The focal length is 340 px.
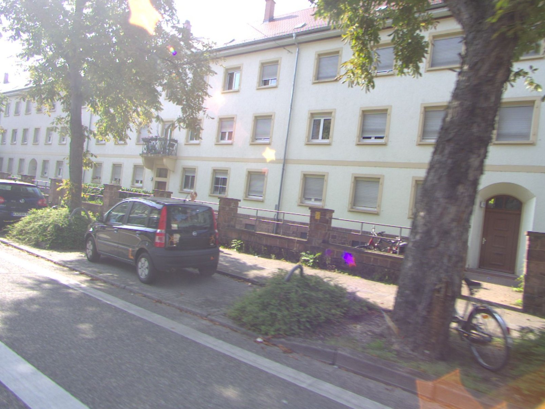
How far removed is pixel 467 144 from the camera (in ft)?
12.3

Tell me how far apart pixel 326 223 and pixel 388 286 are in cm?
253

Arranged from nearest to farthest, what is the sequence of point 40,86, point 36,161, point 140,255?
1. point 140,255
2. point 40,86
3. point 36,161

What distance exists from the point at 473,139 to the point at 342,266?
5658 millimetres

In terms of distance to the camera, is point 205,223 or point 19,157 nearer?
point 205,223

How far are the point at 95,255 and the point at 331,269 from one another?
570 centimetres

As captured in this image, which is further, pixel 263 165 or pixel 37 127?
pixel 37 127

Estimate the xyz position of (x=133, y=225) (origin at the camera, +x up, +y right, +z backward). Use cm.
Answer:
(-41, -273, -682)

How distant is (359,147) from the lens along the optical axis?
1533 centimetres

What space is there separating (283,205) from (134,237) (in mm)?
11672

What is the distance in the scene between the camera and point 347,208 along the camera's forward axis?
50.6 feet

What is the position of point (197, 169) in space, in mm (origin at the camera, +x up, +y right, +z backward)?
(2095, -4620, -21341)

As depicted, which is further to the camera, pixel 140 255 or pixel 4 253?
pixel 4 253

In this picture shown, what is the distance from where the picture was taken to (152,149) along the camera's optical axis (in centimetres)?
2305

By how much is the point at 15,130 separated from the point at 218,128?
29.6 metres

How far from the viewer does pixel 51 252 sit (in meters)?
8.35

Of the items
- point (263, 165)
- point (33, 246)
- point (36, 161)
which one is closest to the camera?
point (33, 246)

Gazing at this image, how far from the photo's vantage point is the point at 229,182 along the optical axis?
778 inches

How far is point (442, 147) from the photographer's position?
3.92 meters

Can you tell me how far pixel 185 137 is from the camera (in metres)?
22.2

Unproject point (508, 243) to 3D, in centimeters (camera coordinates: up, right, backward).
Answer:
(-144, 907, -1229)

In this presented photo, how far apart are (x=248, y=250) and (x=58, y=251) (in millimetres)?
4997

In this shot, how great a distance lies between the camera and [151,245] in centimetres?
619
